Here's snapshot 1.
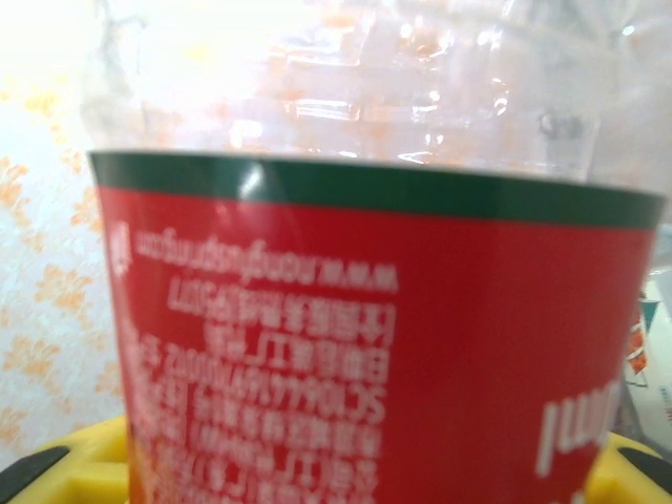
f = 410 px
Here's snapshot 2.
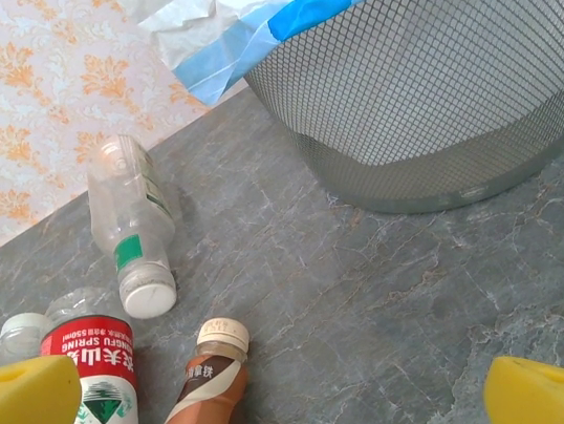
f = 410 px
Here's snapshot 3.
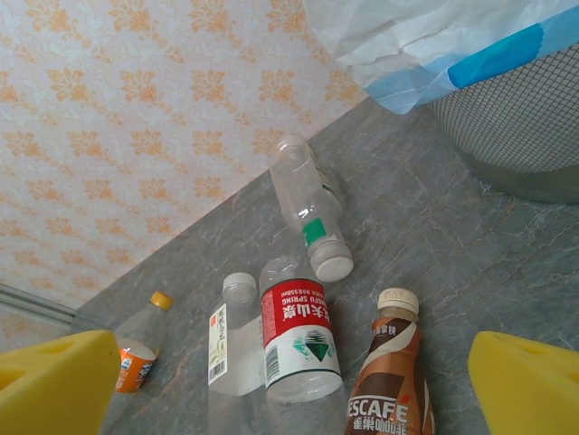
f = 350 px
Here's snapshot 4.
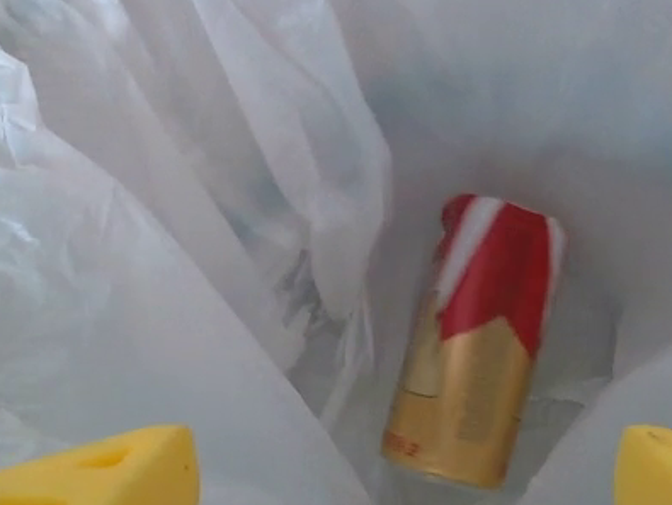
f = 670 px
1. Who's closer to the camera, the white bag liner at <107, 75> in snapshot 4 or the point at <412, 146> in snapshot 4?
the white bag liner at <107, 75> in snapshot 4
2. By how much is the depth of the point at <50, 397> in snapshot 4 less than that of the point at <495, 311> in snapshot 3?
111 mm
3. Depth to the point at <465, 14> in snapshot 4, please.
258 mm
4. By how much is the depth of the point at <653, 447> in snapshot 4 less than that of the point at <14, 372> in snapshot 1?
367 mm
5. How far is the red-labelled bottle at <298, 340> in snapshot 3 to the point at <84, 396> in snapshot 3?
231 mm
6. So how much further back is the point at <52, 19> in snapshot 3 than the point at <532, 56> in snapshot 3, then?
287 mm
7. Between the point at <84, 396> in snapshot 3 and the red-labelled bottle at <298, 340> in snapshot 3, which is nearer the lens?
the point at <84, 396> in snapshot 3
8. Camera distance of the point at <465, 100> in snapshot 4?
298 mm
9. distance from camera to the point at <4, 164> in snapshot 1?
383 mm
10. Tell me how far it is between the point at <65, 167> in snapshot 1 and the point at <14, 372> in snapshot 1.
240 mm
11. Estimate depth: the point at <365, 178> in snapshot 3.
427 mm
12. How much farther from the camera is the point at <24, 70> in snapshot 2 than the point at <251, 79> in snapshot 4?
196 mm
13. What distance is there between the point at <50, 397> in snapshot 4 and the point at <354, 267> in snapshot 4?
215 mm
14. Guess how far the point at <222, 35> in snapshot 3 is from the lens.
444 mm
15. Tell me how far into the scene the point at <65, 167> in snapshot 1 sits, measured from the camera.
392 mm
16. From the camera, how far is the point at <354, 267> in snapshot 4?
351 mm
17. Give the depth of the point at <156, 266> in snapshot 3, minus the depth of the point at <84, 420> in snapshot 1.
202 mm
